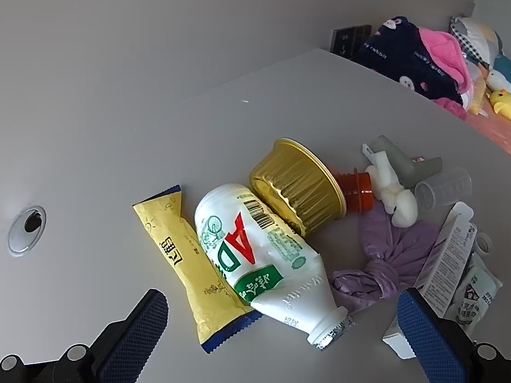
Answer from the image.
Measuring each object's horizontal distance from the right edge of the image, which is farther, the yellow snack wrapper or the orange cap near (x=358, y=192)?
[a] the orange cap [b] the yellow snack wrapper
[b] the yellow snack wrapper
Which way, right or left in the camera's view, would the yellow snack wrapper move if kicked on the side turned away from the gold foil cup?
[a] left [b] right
[b] right
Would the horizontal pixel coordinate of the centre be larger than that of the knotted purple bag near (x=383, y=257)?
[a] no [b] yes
[a] no
